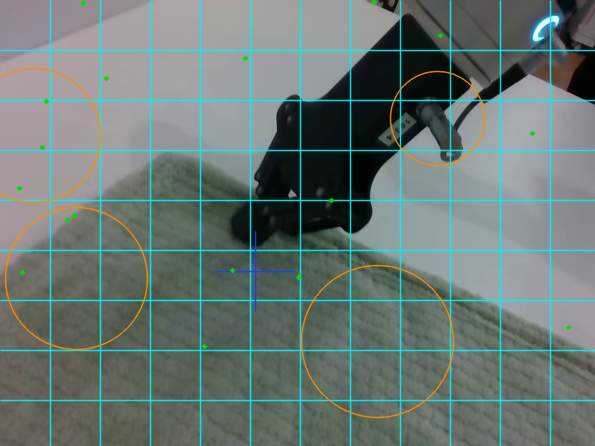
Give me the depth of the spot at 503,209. around 0.419 meters
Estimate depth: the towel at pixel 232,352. around 0.261 meters
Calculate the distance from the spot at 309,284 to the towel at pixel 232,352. around 0.062 meters
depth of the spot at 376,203 around 0.384 meters
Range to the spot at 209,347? around 0.259 meters
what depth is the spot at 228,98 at around 0.434 meters
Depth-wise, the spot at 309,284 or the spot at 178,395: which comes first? the spot at 178,395
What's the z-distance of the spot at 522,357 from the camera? around 0.303 meters
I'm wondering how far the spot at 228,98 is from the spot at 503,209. around 0.222 meters
